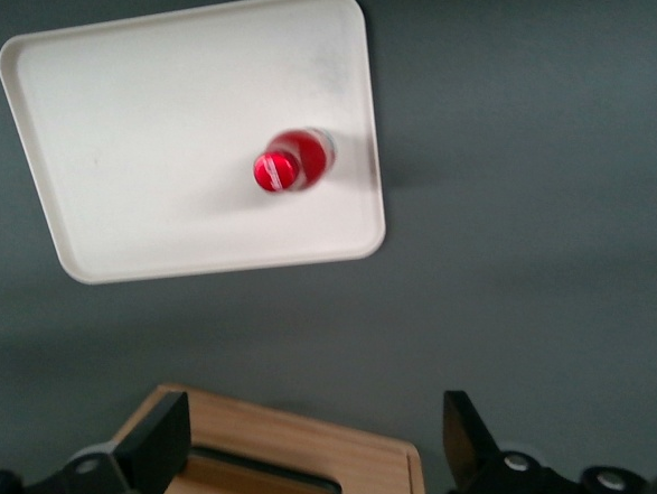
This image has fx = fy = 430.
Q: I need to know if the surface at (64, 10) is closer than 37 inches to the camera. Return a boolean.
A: true
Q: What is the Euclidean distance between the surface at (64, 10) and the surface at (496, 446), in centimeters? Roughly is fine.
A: roughly 54 centimeters
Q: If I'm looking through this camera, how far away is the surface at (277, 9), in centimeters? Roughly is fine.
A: roughly 42 centimeters
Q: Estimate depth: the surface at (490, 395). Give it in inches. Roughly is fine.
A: roughly 20 inches
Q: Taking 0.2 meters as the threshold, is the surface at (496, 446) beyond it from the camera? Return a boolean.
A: false
